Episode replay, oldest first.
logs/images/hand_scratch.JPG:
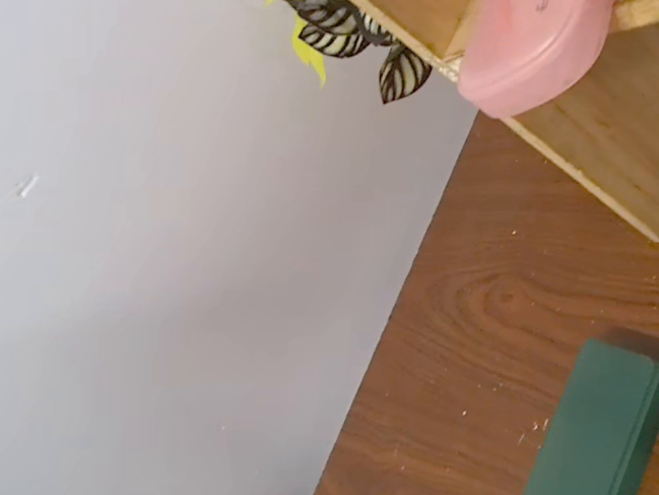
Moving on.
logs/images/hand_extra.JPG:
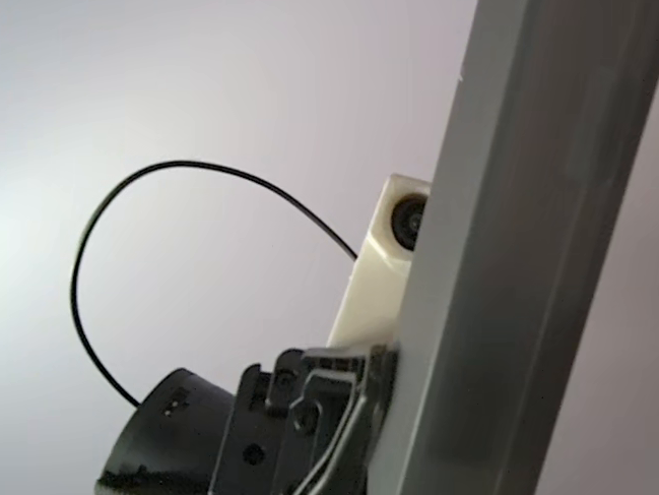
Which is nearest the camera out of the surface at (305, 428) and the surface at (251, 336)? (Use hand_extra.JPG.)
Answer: surface at (305, 428)
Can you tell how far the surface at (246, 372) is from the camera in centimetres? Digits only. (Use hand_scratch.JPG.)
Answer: 77.8
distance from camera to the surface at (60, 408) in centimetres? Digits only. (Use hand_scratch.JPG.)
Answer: 72.8
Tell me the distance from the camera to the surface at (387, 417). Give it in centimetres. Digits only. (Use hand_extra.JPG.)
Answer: 17.6
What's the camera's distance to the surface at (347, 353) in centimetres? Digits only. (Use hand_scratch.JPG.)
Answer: 81.5
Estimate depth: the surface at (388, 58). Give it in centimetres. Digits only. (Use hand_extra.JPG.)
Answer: 70.3
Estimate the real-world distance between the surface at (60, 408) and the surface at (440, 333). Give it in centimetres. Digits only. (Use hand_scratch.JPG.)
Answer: 35.7
